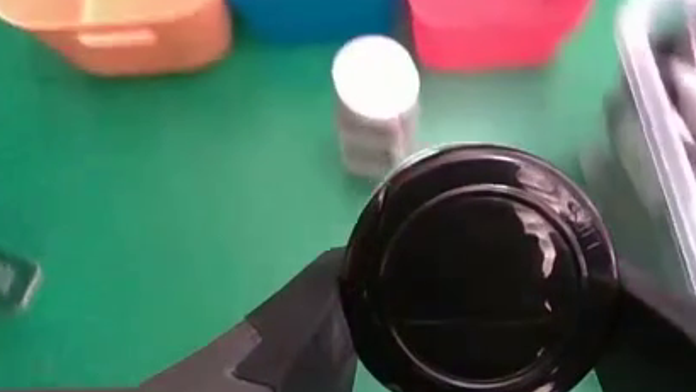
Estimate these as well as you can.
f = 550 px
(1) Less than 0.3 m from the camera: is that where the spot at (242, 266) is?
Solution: No.
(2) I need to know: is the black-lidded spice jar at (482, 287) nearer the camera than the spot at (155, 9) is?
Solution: Yes.
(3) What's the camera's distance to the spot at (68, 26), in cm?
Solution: I'd say 36.6 cm.
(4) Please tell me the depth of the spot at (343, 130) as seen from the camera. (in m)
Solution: About 0.334 m.
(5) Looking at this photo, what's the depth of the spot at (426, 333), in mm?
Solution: The depth is 88 mm.
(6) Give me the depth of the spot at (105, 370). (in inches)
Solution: 14.5 in or so.
